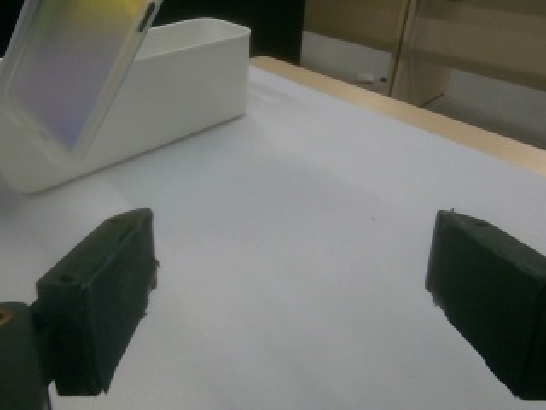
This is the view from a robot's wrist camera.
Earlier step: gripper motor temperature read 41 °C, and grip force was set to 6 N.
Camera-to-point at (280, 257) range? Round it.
Roughly 27 centimetres from the viewpoint.
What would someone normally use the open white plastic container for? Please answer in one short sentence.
It is normally used for storing and organising small items.
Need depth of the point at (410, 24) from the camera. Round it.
Around 158 centimetres.
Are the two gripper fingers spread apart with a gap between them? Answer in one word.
Yes
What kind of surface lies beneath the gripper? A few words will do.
A white tabletop with a wood-coloured edge
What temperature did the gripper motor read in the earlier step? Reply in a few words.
41 °C
